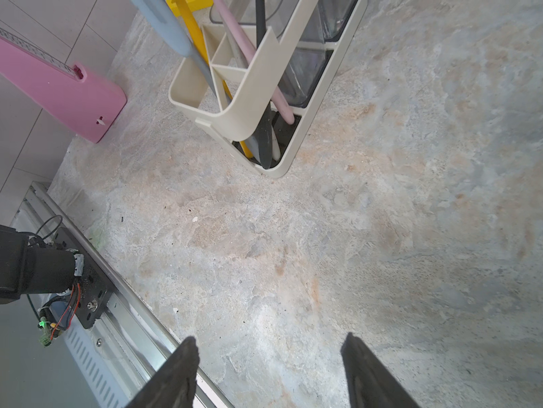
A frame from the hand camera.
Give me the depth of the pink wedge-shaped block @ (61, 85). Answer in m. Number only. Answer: 0.39
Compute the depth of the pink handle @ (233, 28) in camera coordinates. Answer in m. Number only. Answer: 0.19
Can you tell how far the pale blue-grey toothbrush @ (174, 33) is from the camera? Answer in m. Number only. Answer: 0.18
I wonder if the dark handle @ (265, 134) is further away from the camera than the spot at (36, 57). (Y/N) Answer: N
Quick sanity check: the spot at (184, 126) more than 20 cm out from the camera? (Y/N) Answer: Y
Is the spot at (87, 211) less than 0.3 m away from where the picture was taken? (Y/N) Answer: N
